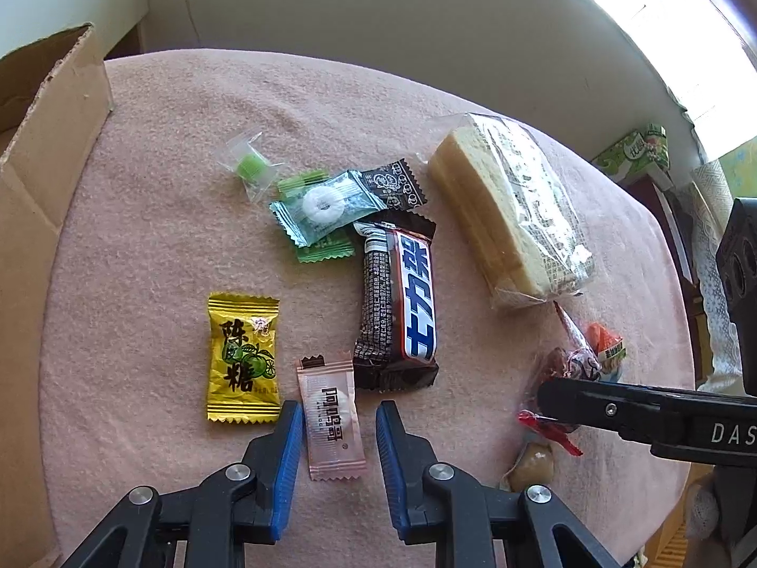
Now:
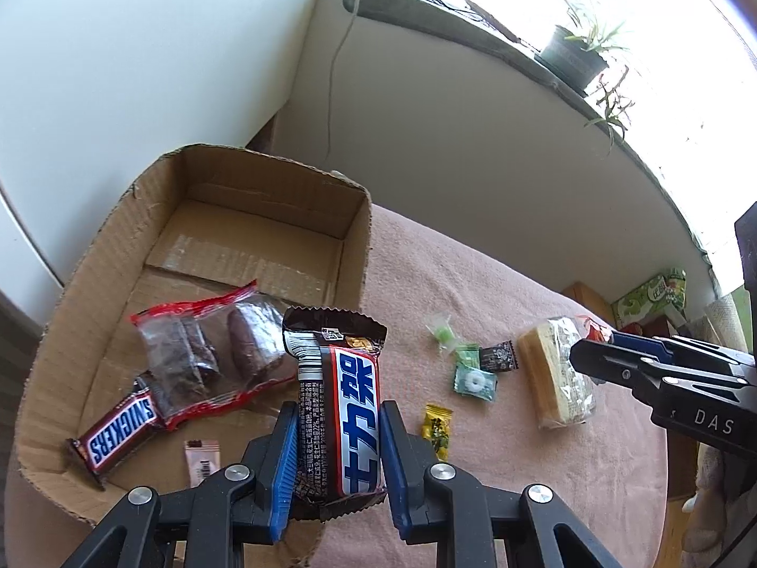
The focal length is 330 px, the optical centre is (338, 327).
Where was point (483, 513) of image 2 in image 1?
on the gripper
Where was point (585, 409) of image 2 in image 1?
[577, 269]
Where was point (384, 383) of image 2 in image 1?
[140, 275]
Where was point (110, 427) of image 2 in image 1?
out of view
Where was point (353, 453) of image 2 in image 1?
moved
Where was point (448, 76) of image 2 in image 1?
out of view
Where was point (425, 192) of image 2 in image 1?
hidden
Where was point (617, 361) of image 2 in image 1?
moved
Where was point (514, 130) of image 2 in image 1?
out of view
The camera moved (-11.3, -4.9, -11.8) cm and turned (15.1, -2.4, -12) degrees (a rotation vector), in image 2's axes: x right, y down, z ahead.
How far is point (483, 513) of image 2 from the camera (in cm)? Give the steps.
Same point in image 1: it moves with the camera, so can't triangulate
Depth ≈ 6.1 cm
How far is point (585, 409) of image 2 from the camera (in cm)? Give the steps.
Same point in image 1: (577, 269)
Lens distortion: too large to triangulate
Depth ≈ 25.4 cm
